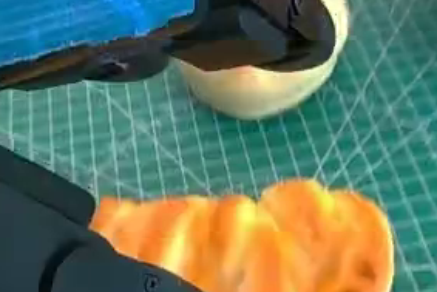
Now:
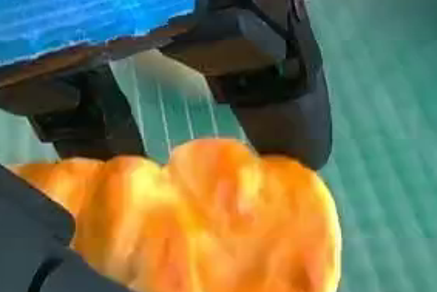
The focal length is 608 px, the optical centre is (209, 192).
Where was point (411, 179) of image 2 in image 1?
out of view
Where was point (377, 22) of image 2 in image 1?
[413, 50]
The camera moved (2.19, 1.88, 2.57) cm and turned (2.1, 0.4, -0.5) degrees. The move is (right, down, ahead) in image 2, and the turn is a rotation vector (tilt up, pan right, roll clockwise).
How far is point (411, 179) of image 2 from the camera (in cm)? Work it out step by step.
In image 1: out of view, so can't triangulate
Depth ≈ 22.0 cm
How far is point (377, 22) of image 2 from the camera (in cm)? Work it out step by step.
In image 1: (413, 50)
Lens distortion: small
Corrected for the turn = (413, 50) rotated by (-2.1, -0.4, 0.5) degrees = (408, 75)
Parallax in y = 75 - 22 = 53 px
Pixels from centre = 75 - 192 = -117 px
Depth = (focal length · move down - pixels from centre · move ahead) / parallax = (608 · 1.88 - (-117) · 2.57) / 53 = (1143.04 - (-300.69)) / 53 = 1443.73 / 53 = 27.2 cm
